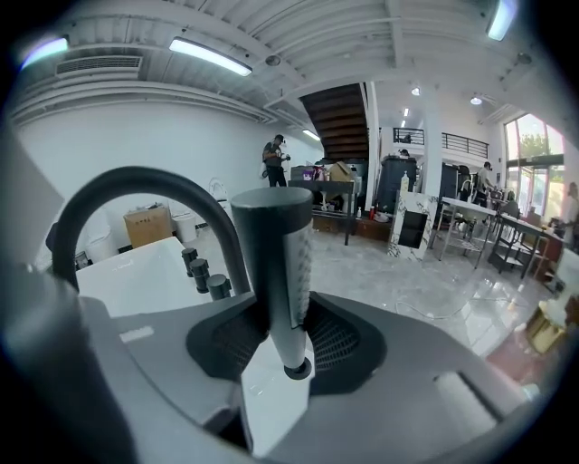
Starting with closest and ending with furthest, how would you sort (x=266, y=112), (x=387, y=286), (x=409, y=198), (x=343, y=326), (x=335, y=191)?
(x=343, y=326) < (x=387, y=286) < (x=409, y=198) < (x=335, y=191) < (x=266, y=112)

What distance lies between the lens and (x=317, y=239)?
2.061 meters

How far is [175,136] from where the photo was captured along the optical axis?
5.873 ft

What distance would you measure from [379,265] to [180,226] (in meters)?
2.792

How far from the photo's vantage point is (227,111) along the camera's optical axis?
90.40 inches

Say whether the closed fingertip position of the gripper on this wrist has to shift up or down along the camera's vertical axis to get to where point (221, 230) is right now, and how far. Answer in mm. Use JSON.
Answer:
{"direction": "up", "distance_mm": 49}

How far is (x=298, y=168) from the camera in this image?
2.579 metres

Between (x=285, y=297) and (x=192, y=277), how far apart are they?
0.446 m

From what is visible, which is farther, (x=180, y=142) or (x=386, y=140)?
(x=386, y=140)

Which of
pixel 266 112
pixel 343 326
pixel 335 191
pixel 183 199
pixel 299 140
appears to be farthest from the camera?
pixel 299 140

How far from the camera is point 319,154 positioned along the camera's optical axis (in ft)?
20.376

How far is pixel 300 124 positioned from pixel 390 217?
367.4 cm

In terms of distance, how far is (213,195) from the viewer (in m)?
2.566

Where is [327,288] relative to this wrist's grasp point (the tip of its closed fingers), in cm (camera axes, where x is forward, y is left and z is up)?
(99.1, -34.0, -47.5)

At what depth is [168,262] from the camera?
17.53 inches

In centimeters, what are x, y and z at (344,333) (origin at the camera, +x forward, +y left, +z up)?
(6.2, -3.0, -5.9)

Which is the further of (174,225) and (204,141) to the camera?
(204,141)

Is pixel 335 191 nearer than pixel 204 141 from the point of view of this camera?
Yes

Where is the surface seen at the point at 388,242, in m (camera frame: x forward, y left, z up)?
(1.834, -1.530, -0.233)

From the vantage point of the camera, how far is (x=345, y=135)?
118.33 inches

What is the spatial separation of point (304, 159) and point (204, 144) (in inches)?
154.38

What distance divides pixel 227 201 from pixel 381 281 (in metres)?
2.982

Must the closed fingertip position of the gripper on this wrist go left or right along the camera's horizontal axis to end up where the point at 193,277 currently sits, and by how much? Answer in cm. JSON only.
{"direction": "left", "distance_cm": 29.7}

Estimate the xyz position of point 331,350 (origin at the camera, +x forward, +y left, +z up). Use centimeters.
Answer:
(6.6, -2.6, -7.7)

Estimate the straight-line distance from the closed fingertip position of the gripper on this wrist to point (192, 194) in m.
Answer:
0.117

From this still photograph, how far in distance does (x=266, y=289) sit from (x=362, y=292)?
1259 mm

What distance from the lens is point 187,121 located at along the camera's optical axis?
1859mm
